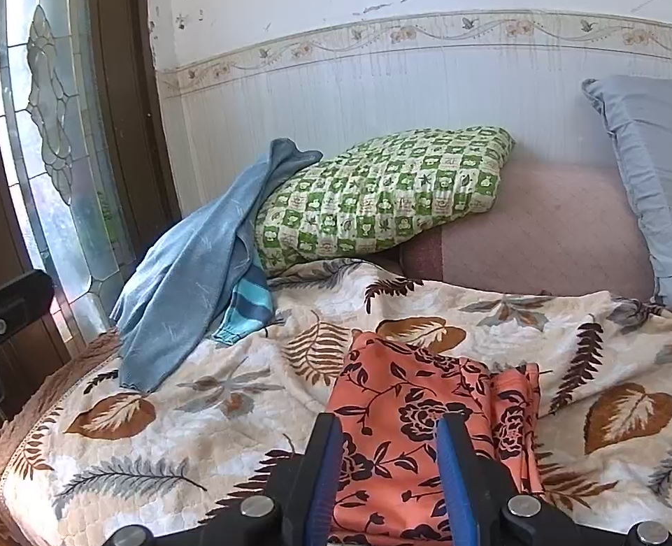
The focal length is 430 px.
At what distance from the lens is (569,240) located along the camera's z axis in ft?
2.421

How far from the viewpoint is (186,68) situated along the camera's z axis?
4.251 ft

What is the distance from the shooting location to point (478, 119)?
1.006 m

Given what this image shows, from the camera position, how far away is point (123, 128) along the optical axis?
1183mm

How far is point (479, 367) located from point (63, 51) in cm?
130.0

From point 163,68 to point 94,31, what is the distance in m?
0.304

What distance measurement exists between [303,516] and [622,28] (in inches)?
45.65

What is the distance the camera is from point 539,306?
0.693 m

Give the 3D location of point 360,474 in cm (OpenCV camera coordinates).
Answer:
(2.1, 19.4, 38.5)

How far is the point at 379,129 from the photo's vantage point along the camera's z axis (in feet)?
3.708

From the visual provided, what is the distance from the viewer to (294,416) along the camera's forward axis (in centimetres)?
54.3

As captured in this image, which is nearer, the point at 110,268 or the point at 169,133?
the point at 110,268

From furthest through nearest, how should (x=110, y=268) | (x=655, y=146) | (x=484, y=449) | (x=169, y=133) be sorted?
(x=169, y=133), (x=110, y=268), (x=655, y=146), (x=484, y=449)

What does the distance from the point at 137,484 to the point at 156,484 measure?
1.16 inches

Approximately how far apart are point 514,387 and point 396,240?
43.4cm

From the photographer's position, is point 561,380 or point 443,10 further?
point 443,10

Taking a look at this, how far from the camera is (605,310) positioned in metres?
0.588

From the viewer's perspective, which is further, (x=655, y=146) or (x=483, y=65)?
(x=483, y=65)

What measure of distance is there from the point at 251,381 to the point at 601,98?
0.910m

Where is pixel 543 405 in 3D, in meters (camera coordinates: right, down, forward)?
(0.264, 0.167, 0.487)

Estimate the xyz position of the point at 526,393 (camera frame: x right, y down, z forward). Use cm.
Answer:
(21.7, 13.6, 44.5)

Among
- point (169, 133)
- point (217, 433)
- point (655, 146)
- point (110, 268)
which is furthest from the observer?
point (169, 133)

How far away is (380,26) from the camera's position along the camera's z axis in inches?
39.71
